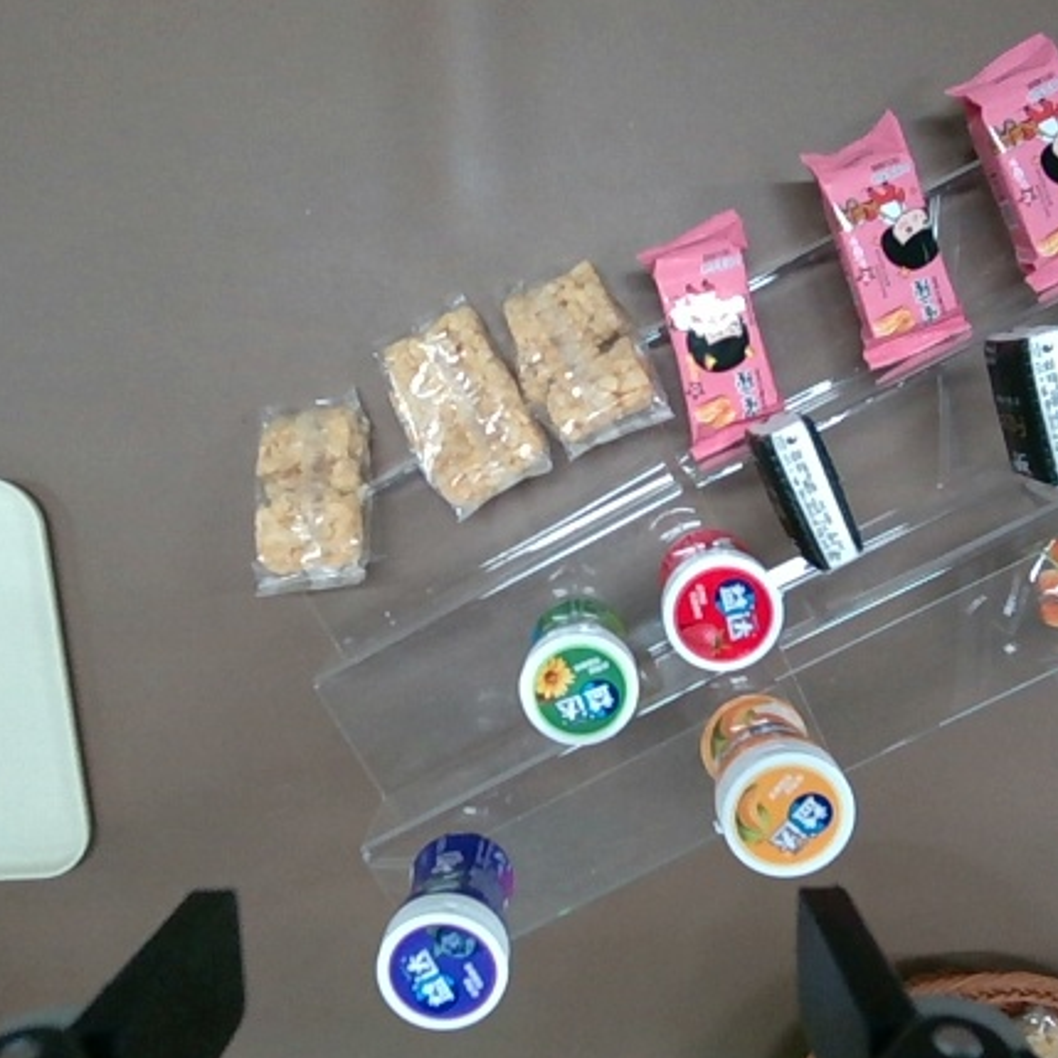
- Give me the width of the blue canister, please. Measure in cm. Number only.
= 5.2
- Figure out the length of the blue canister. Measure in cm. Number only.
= 9.0
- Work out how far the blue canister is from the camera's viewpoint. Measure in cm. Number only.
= 39.6
